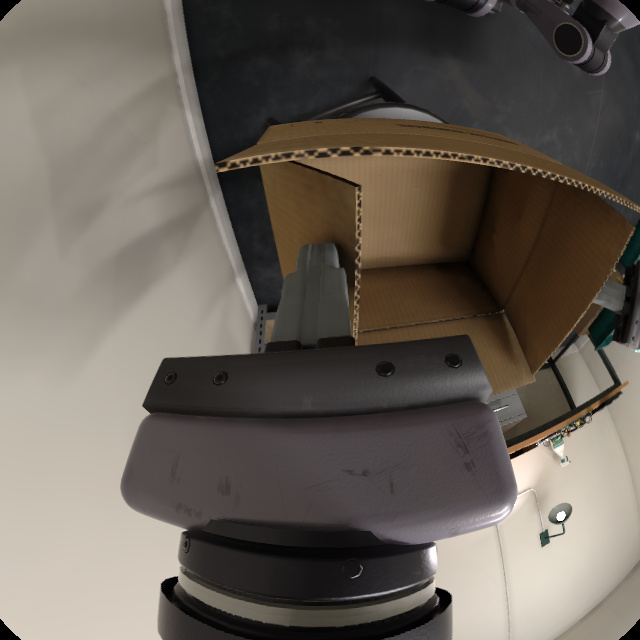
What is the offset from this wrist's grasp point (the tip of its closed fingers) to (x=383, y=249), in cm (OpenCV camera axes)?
(10.2, -8.2, 25.8)

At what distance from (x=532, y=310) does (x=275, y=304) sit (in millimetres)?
962

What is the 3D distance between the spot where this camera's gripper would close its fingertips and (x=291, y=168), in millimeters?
62

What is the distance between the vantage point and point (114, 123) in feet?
0.750

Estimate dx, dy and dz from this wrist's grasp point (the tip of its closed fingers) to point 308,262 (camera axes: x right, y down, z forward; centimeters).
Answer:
(-0.6, 0.4, -2.5)

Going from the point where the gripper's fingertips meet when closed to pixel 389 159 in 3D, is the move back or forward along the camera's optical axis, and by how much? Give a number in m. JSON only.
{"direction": "forward", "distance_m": 0.146}

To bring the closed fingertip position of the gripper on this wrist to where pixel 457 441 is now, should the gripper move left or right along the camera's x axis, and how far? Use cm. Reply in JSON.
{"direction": "right", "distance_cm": 2.7}

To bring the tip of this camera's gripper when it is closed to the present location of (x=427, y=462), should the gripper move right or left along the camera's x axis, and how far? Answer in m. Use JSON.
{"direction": "right", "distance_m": 0.020}

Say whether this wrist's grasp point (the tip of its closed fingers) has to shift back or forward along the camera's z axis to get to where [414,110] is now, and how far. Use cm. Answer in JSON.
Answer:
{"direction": "forward", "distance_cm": 9.5}

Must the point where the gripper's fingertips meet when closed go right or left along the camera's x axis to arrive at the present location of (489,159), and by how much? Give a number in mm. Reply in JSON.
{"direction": "right", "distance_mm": 67}

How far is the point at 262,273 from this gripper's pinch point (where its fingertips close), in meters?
0.869

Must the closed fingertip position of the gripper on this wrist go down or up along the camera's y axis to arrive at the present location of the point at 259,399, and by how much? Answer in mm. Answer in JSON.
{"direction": "down", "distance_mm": 51}

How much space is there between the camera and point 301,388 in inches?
2.41

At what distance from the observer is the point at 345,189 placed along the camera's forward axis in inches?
4.25

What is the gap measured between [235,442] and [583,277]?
1.058ft

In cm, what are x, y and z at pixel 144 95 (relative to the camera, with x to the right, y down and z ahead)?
(-32.1, -41.1, 27.9)

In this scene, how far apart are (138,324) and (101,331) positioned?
0.270 feet

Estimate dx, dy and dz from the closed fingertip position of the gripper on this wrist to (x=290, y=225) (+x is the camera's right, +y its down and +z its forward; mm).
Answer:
(-22, -37, 35)

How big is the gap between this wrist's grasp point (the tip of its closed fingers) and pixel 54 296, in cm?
27.6

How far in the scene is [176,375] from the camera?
0.069 meters
